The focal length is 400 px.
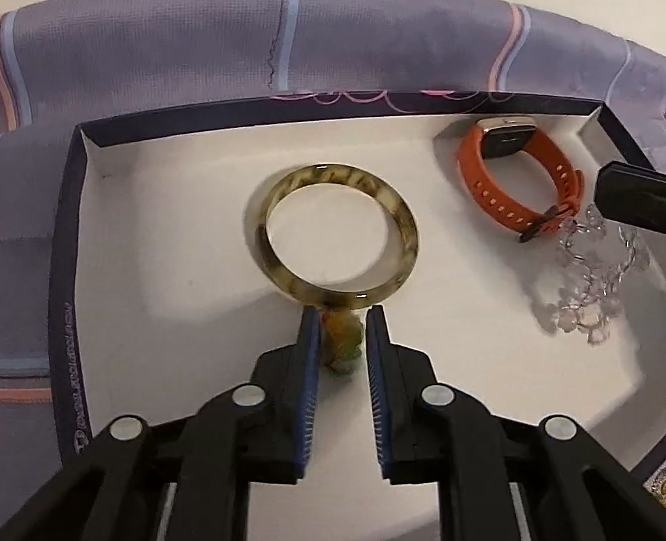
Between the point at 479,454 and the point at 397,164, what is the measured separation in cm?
13.7

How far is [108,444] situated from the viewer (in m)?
0.07

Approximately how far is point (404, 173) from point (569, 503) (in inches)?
5.90

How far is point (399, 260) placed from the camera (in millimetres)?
152

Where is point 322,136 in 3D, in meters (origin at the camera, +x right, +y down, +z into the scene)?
(-0.005, -0.057, 0.165)

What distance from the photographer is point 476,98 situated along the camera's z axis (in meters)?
0.17

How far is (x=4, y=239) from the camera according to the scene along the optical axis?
0.403ft

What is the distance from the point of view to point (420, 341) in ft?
0.47

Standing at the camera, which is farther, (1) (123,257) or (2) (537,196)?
(2) (537,196)

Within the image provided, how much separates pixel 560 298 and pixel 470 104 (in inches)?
4.05

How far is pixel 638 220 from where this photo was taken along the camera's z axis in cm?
11.6

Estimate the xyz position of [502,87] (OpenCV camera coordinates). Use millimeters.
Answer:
(134, -141, 272)

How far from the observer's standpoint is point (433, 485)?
0.12 m

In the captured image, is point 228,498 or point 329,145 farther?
point 329,145

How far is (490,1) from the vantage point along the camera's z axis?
216 mm

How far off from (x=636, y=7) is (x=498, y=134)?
0.29 metres

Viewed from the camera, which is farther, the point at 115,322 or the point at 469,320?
the point at 469,320
